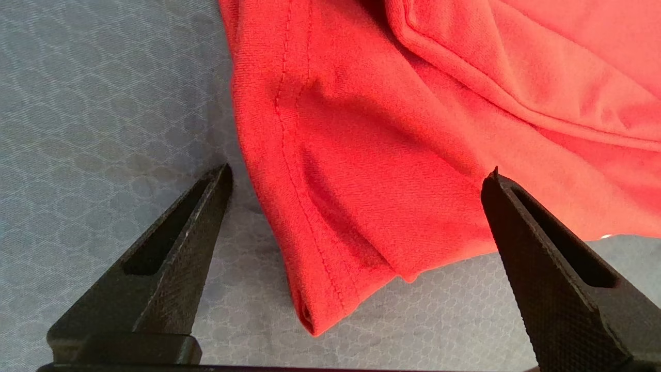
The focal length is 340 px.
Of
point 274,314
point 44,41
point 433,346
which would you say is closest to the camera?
point 44,41

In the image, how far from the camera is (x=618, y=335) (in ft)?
0.202

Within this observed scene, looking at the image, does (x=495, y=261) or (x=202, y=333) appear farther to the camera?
(x=495, y=261)

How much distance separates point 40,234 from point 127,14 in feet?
0.221

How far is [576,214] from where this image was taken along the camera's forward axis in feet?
0.568

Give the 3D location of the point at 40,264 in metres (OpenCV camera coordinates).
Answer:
(-0.083, 0.021, 0.096)

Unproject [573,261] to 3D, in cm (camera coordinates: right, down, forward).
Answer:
(6.0, 1.8, 8.2)

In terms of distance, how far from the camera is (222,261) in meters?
0.116

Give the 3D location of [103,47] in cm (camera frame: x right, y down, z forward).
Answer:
(-6.3, -4.0, 9.3)

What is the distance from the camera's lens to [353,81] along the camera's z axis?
105mm

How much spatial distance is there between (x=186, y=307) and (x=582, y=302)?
89mm

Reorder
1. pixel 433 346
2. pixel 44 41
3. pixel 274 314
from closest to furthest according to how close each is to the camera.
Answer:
pixel 44 41, pixel 274 314, pixel 433 346

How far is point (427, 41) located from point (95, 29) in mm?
100

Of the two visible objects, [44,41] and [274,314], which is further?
[274,314]

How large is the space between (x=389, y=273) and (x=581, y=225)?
11.9cm

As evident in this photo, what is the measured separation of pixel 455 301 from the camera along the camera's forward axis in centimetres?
18.0

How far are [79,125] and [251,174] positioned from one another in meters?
0.050

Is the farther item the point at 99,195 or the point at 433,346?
the point at 433,346

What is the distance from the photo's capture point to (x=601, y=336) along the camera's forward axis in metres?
0.063

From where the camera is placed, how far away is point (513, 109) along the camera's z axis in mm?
144

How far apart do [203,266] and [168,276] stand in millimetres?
20

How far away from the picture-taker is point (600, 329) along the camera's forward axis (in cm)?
6.4

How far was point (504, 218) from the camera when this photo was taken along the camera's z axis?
101 mm
